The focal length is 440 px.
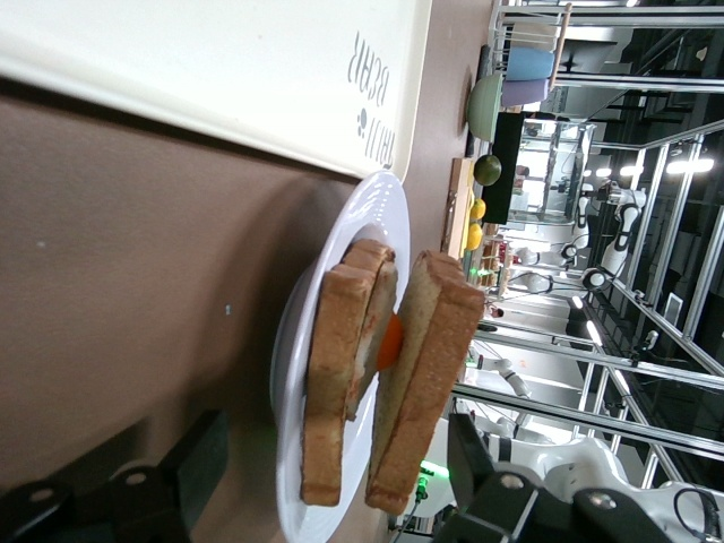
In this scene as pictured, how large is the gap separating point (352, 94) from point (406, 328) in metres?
0.144

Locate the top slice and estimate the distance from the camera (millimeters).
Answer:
(424, 385), 196 millimeters

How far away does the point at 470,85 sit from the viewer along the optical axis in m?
0.861

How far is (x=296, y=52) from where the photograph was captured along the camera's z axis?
0.192 m

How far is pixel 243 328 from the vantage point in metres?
0.189

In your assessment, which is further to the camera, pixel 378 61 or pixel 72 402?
pixel 378 61

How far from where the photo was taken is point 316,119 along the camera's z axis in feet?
0.730

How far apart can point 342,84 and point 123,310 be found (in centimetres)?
18.0

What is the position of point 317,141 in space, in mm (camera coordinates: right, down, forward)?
(-25, -70, 228)

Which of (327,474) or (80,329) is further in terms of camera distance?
(327,474)

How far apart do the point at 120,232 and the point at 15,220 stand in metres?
0.028

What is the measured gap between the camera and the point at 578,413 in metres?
1.427

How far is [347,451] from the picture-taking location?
29.6 cm

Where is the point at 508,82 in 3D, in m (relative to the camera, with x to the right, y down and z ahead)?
(0.364, -0.496, 1.111)

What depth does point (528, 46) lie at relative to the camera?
1073 millimetres

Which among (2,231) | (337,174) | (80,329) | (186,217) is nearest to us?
(2,231)

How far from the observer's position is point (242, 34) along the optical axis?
15.4cm

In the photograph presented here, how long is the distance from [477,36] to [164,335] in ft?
3.033
